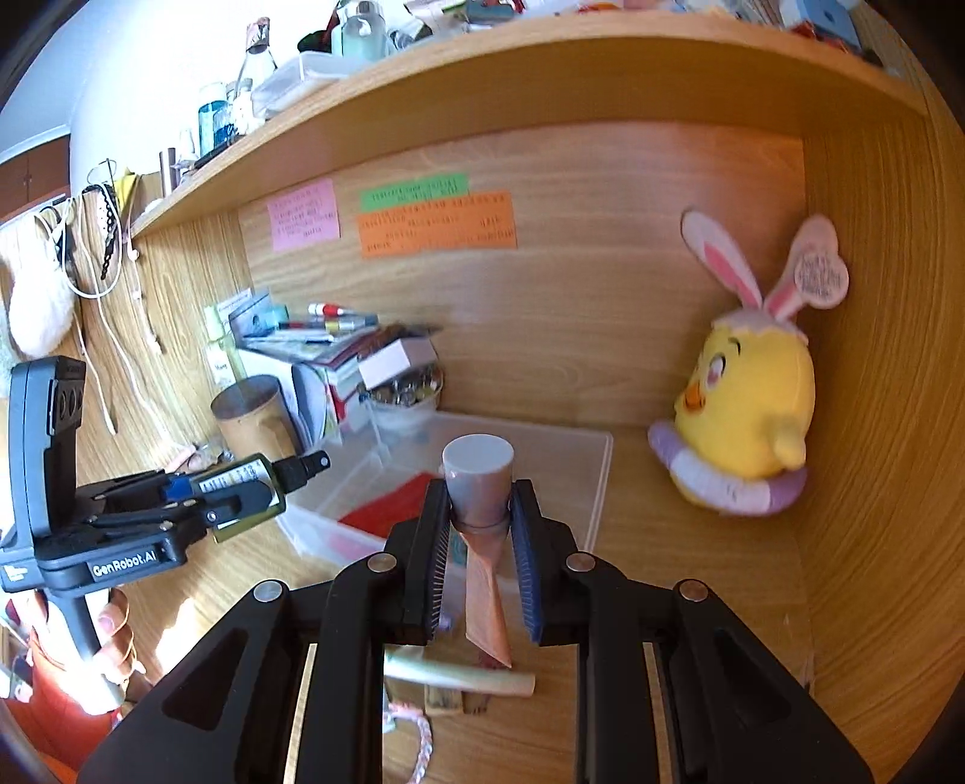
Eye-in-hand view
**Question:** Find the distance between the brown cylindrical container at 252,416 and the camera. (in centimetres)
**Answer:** approximately 35 centimeters

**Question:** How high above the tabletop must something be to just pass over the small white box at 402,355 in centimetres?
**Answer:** approximately 12 centimeters

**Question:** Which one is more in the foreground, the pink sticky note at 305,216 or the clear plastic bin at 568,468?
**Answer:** the clear plastic bin

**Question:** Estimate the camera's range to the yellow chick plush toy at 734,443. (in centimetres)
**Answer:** approximately 23 centimeters

